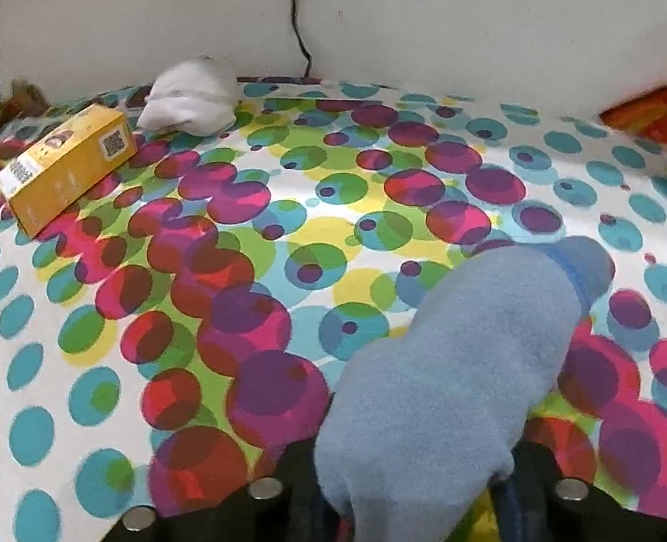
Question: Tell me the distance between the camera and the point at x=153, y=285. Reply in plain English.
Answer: The camera is separated from the point at x=153, y=285 by 6.8 inches.

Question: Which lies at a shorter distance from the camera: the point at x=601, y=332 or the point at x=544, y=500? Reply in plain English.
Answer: Of the point at x=601, y=332 and the point at x=544, y=500, the camera is closer to the point at x=544, y=500.

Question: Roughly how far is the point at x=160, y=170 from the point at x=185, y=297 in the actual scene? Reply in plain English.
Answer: Between the point at x=160, y=170 and the point at x=185, y=297, the distance is 4.0 inches.

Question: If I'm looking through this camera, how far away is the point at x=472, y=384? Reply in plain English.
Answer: From the viewpoint of this photo, the point at x=472, y=384 is 3.2 inches away.

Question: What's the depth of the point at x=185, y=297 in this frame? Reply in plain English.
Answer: The distance from the camera to the point at x=185, y=297 is 6.6 inches.

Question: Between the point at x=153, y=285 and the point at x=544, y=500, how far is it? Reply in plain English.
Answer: The straight-line distance between the point at x=544, y=500 and the point at x=153, y=285 is 6.4 inches.

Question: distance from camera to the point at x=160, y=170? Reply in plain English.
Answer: The point at x=160, y=170 has a depth from the camera of 9.1 inches.

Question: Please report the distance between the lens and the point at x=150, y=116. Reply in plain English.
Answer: The point at x=150, y=116 has a depth from the camera of 9.1 inches.

